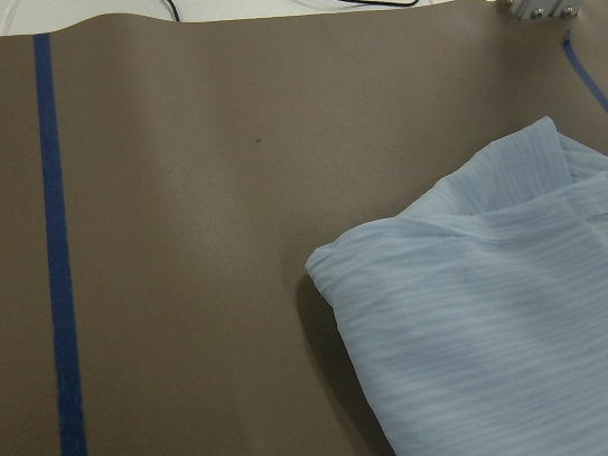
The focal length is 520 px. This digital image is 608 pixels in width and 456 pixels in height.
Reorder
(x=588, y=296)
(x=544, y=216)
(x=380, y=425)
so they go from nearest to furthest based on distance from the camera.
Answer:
(x=380, y=425) < (x=588, y=296) < (x=544, y=216)

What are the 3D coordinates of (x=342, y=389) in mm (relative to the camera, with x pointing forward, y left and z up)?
(257, -19, -79)

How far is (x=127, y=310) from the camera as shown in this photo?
0.261 m

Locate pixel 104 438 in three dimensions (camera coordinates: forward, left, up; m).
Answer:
(0.230, 0.086, -0.091)

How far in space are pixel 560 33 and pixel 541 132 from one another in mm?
147

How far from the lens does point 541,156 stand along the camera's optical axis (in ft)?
1.141

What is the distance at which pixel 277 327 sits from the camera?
267mm

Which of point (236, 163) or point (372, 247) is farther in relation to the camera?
point (236, 163)

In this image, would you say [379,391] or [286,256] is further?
[286,256]

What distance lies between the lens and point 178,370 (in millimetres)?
249

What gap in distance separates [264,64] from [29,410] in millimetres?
254

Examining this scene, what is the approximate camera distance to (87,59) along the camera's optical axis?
0.344 m

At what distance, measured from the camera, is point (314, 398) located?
9.91 inches

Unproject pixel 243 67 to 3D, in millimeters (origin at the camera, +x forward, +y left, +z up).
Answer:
(363, 42, 112)

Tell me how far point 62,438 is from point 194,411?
0.182 feet

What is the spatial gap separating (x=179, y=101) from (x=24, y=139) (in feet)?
0.305

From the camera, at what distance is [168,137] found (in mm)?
321

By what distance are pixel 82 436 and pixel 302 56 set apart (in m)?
0.277

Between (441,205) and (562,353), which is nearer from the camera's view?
(562,353)

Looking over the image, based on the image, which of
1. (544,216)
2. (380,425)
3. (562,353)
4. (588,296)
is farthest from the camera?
(544,216)

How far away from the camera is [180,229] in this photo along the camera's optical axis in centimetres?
28.9

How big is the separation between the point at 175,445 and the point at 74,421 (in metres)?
0.045

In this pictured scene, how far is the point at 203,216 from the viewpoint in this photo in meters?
0.295
